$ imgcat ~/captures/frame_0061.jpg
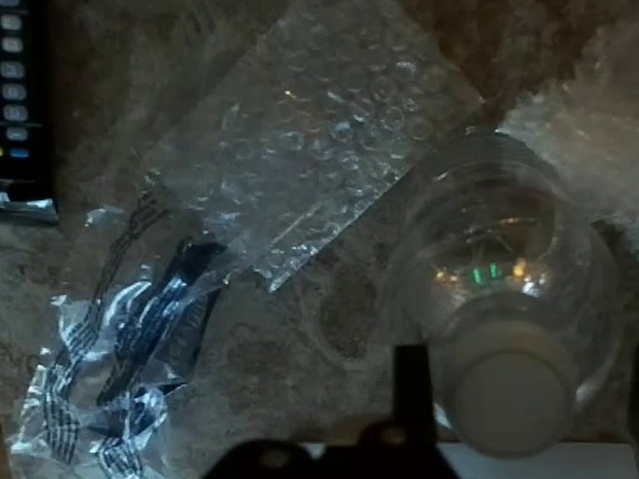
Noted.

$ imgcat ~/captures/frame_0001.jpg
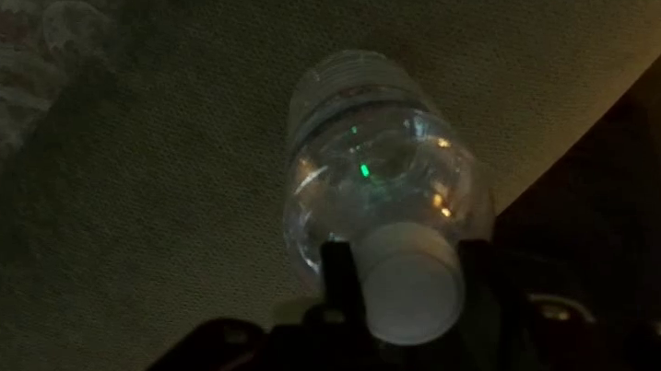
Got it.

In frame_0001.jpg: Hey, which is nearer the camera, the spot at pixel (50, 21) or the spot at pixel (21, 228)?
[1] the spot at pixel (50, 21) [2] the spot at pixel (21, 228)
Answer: [2]
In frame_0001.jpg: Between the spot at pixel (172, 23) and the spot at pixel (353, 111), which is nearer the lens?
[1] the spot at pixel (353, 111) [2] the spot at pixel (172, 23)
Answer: [1]
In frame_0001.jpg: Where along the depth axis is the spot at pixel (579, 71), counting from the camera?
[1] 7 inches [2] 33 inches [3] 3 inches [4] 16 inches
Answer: [4]
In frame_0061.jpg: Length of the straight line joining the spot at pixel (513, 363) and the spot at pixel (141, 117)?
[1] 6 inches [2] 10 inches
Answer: [2]
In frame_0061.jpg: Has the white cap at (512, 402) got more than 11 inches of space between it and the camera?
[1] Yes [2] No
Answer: [2]
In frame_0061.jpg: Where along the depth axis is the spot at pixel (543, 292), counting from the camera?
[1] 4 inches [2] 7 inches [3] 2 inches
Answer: [2]
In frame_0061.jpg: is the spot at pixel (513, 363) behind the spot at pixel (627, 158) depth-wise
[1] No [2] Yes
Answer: [1]
